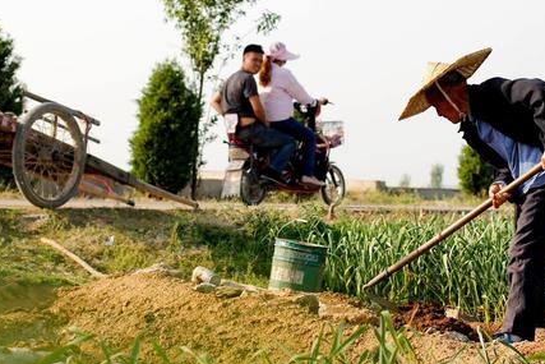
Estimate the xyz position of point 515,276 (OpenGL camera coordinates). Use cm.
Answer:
(128, -50, -526)

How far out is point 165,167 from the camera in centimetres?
1566

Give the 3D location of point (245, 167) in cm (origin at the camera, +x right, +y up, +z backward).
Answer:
(-28, 15, -1060)

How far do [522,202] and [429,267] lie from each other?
6.22 feet

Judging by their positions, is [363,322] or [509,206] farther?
[509,206]

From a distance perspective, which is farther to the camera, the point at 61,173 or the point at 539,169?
the point at 61,173

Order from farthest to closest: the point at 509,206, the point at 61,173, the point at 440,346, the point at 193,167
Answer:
1. the point at 193,167
2. the point at 509,206
3. the point at 61,173
4. the point at 440,346

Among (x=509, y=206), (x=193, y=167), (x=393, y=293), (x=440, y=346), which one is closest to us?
(x=440, y=346)

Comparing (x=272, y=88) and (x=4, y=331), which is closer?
(x=4, y=331)

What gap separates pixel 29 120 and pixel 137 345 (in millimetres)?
5985

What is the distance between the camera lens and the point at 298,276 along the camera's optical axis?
20.5 feet

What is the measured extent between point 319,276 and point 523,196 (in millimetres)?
1552

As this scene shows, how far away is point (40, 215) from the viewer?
8.88m

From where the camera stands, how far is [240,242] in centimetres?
875

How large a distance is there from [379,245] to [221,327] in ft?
9.84

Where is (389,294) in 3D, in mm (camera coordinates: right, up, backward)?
(842, -806, -7193)

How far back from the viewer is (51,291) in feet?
21.2

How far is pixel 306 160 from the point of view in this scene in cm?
1093

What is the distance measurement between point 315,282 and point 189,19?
11194 millimetres

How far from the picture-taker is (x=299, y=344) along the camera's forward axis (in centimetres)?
428

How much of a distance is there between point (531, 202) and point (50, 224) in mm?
4751

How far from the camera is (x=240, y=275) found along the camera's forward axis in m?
7.95

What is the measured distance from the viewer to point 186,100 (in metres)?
15.8
